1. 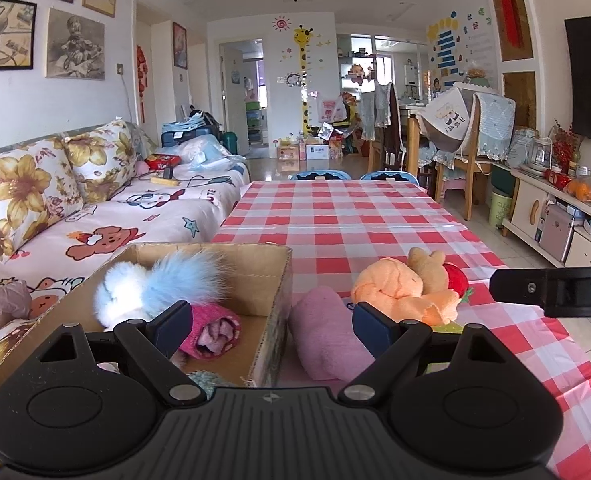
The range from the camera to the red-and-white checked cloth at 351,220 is 67.5cm.
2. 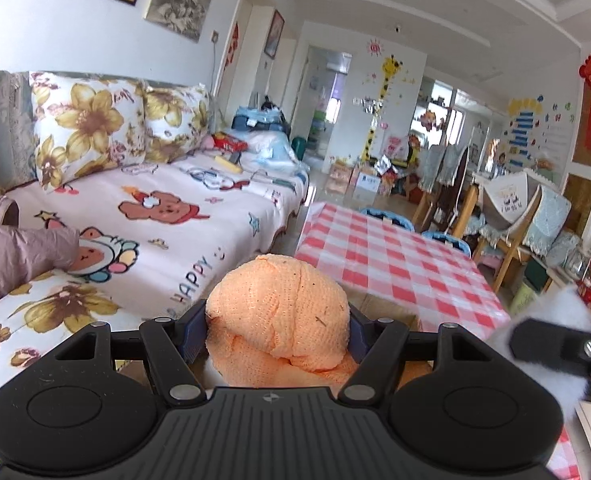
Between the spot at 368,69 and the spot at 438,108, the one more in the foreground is the spot at 368,69.
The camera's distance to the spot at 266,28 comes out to 251.7cm.
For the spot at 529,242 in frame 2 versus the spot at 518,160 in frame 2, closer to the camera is the spot at 529,242 in frame 2.
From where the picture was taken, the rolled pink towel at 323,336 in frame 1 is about 24.5cm away.
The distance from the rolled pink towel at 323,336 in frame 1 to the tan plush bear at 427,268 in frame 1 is 17.1cm.
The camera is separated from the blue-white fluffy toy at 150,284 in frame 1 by 27.0cm.
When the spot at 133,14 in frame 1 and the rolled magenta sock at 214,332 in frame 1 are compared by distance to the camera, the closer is the rolled magenta sock at 214,332 in frame 1.
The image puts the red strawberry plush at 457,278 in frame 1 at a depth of 34.0cm.
